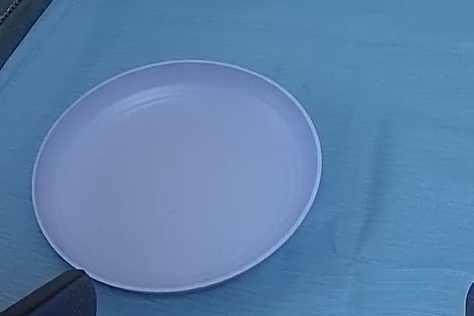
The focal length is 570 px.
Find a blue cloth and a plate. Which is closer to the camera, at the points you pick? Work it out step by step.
Blue cloth: at (440, 82), depth ~ 45.9 cm
Plate: at (178, 172), depth ~ 40.0 cm
Compare the depths: 40.0 < 45.9
Answer: plate
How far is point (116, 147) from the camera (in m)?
0.413
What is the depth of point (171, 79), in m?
0.445
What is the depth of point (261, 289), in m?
0.343
